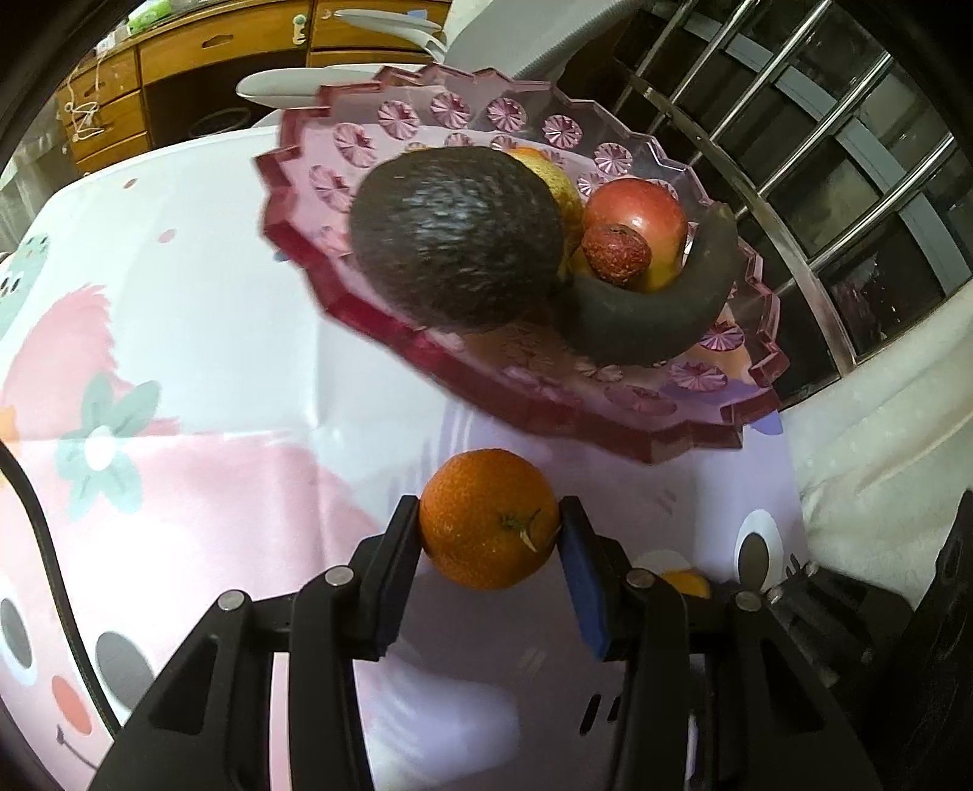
Operator: Which horizontal direction in the camera image points from the dark avocado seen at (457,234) toward the red apple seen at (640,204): left or right?
Robot: Right.
Operator: If you rotated the image a half turn, which side of the orange seen at (488,509) would the red apple be on, left or right?
Robot: Left.
Operator: A laser rangefinder at the camera fires one pulse that strikes both the dark avocado and the red apple. Does the reflection off the dark avocado come back later?
Robot: No.
